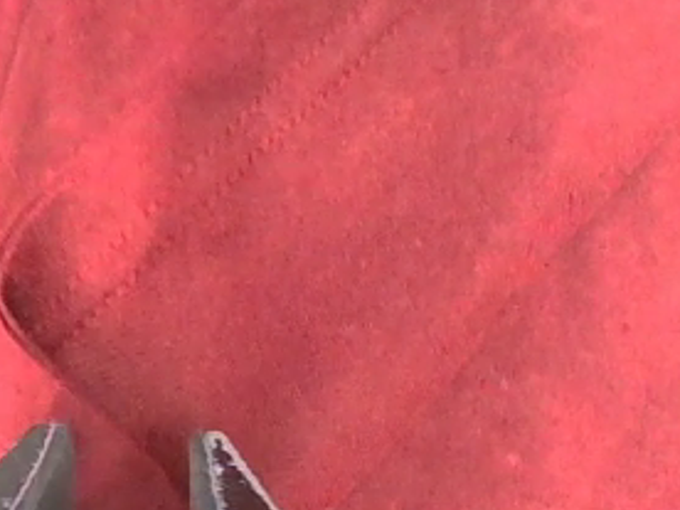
**Question:** What's the straight distance from the spot at x=663, y=425 over to the cloth seen at x=360, y=186? (in centimeters)
**Answer:** About 6.7 cm

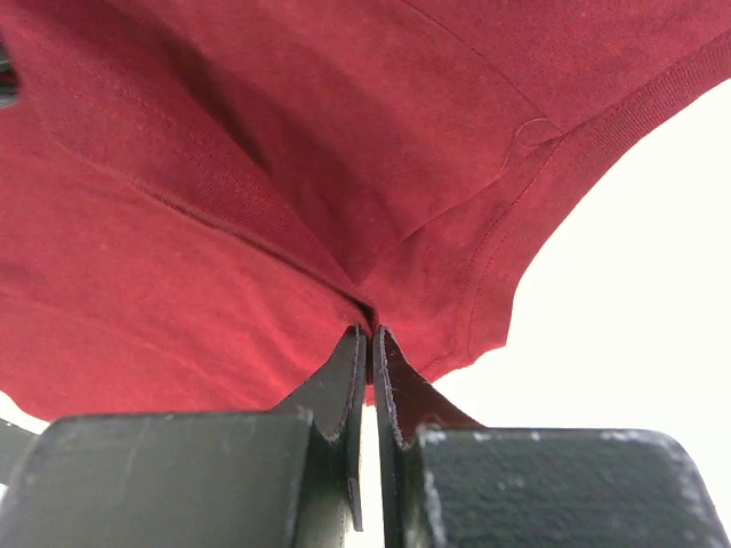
**Question:** What's the straight distance from the spot at x=562, y=384 over to the cloth seen at x=229, y=171? (in centimeters)
**Answer:** About 20.2 cm

